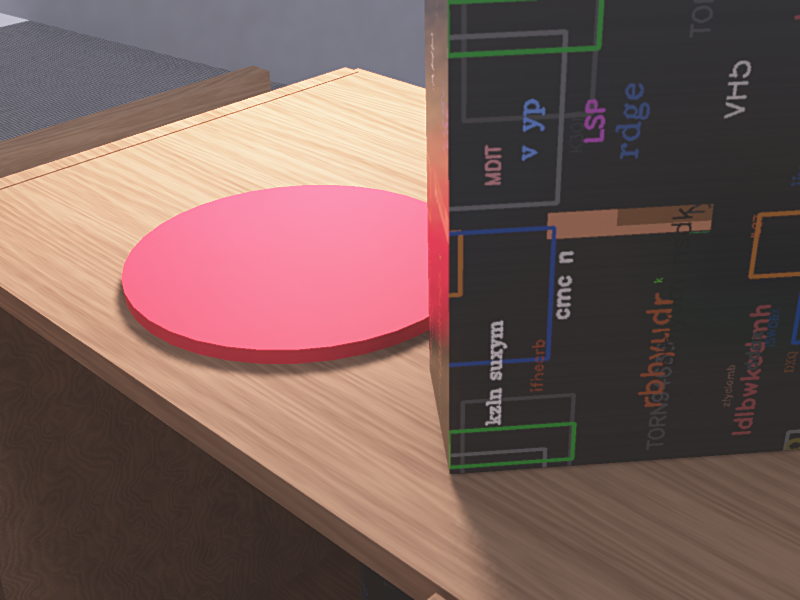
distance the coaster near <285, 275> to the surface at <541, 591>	126 mm
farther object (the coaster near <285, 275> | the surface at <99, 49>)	the surface at <99, 49>
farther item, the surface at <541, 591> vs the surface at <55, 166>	the surface at <55, 166>
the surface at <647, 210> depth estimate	200 mm
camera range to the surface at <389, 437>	239 mm
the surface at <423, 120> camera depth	405 mm
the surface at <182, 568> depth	480 mm
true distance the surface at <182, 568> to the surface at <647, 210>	339 mm
